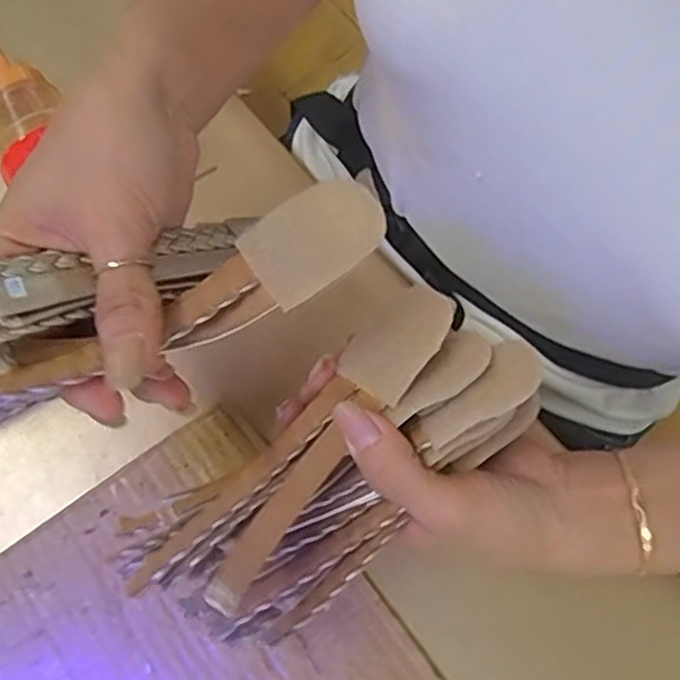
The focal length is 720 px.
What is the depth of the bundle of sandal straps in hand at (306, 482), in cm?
26.6
